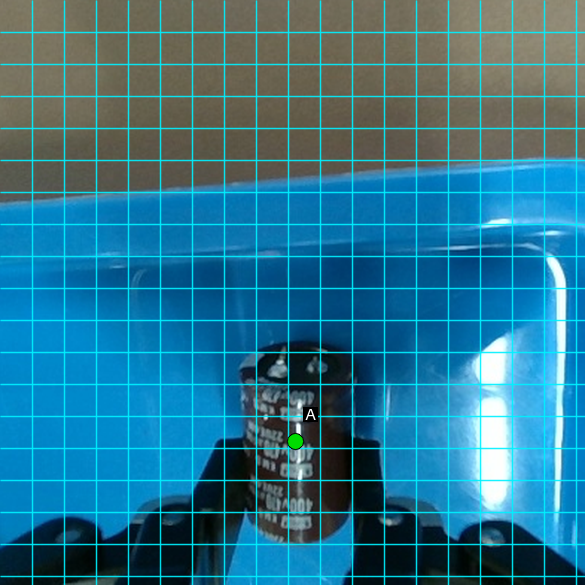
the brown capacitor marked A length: 5.1 centimeters
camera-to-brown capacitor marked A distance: 13.8 centimeters
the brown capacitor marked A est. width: 2.6 centimeters
